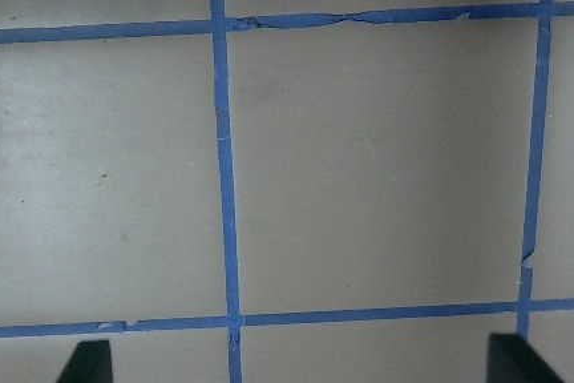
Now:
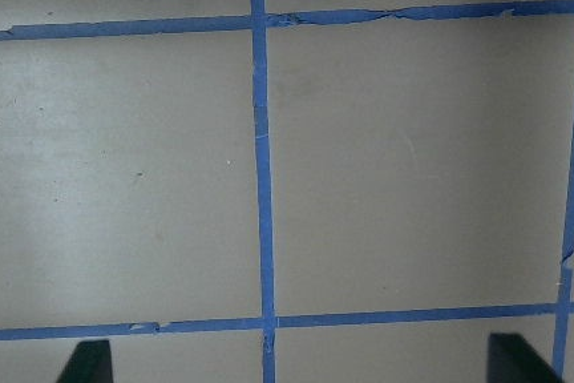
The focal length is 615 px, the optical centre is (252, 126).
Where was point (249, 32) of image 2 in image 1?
[209, 36]
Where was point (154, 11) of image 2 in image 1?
[116, 15]
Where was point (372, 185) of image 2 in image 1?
[334, 186]
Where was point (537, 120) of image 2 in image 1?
[495, 122]
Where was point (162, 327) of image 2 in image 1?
[130, 326]
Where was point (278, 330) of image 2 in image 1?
[243, 328]
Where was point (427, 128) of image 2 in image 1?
[386, 130]
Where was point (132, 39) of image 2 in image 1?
[94, 43]
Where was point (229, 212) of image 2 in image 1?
[193, 212]
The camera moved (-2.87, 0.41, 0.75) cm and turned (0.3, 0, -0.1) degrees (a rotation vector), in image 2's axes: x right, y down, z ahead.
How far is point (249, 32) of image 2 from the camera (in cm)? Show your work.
In image 1: (209, 36)
Lens distortion: small
With the camera's turn undone = (209, 36) rotated by (-0.3, 0, 0.1) degrees = (209, 39)
Parallax in x = 209 - 249 = -40 px
Pixels from centre = 209 - 252 = -43 px
Depth = (focal length * move right - pixels from centre * move ahead) / parallax = (615 * (-2.87) - (-43) * 0.75) / (-40) = (-1765.05 - (-32.25)) / (-40) = -1732.8 / (-40) = 43.3 cm
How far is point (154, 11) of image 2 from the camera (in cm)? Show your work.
In image 1: (116, 15)
Lens distortion: small
With the camera's turn undone = (116, 15) rotated by (-0.3, 0, 0.1) degrees = (116, 18)
Parallax in x = 116 - 154 = -38 px
Pixels from centre = 116 - 252 = -136 px
Depth = (focal length * move right - pixels from centre * move ahead) / parallax = (615 * (-2.87) - (-136) * 0.75) / (-38) = (-1765.05 - (-102)) / (-38) = -1663.05 / (-38) = 43.8 cm
